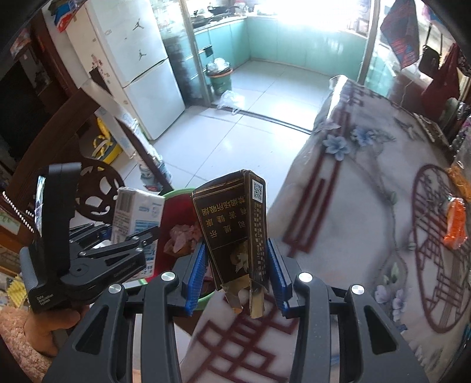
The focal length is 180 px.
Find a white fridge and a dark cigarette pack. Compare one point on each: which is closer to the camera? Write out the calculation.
White fridge: pixel (143, 87), depth: about 106.7 cm
Dark cigarette pack: pixel (231, 202), depth: about 10.8 cm
Depths: 10.8 < 106.7
Closer: dark cigarette pack
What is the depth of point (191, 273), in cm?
8.2
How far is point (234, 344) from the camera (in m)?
0.18
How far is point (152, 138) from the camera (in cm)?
143.7
